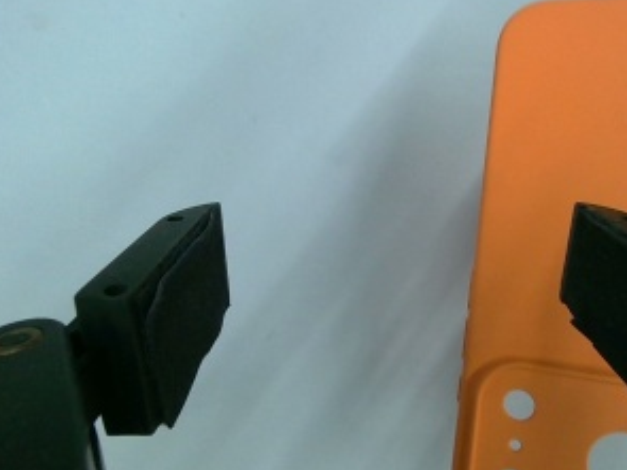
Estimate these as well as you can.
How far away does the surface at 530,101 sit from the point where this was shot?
12cm.
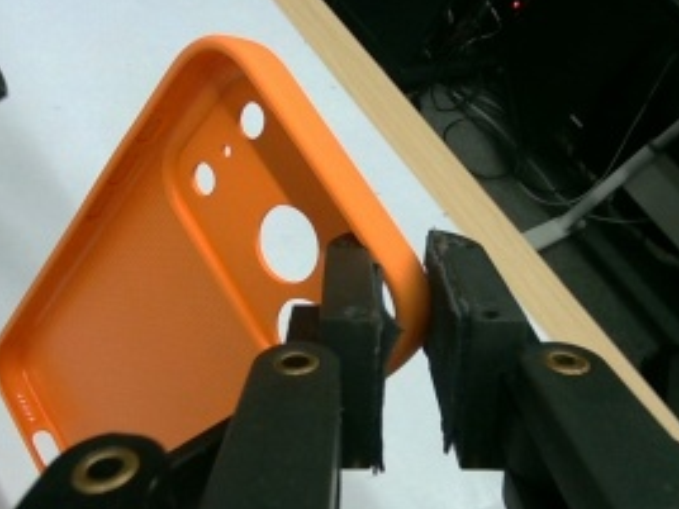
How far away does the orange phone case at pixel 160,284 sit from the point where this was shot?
14cm.
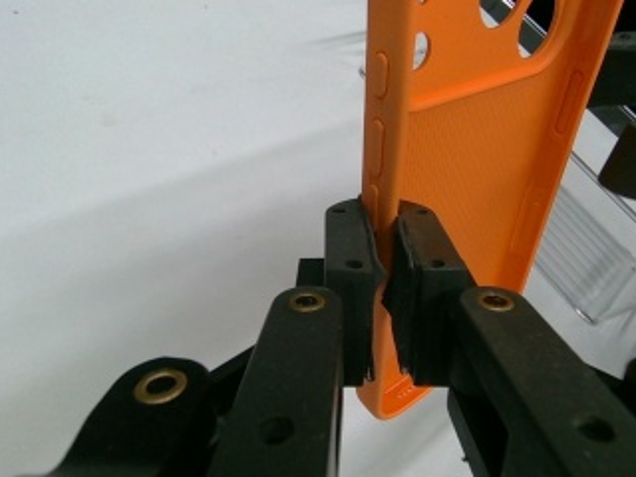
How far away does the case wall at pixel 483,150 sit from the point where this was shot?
11cm.
